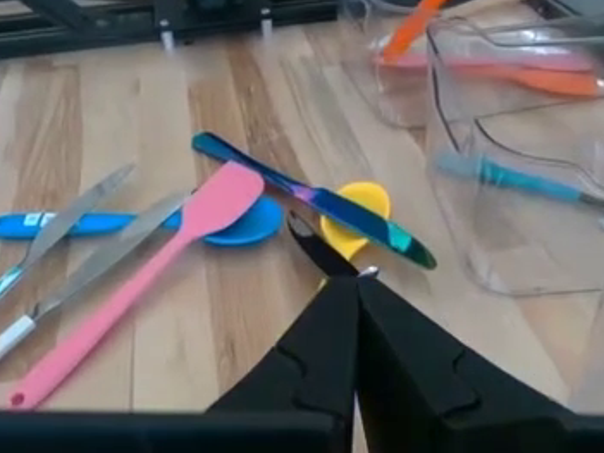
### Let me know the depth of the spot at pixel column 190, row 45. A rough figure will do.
It's roughly 59 centimeters from the lens.

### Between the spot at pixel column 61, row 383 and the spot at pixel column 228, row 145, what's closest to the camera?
The closer one is the spot at pixel column 61, row 383.

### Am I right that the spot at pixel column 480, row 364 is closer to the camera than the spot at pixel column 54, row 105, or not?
Yes.

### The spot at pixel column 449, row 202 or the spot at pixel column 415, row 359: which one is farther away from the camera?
I'd go with the spot at pixel column 449, row 202.

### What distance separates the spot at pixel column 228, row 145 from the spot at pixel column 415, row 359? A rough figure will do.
Just about 38 centimeters.

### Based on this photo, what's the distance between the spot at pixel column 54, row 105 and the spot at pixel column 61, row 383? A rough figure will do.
I'd say 30 centimeters.

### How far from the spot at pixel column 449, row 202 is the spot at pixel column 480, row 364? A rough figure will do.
roughly 34 centimeters

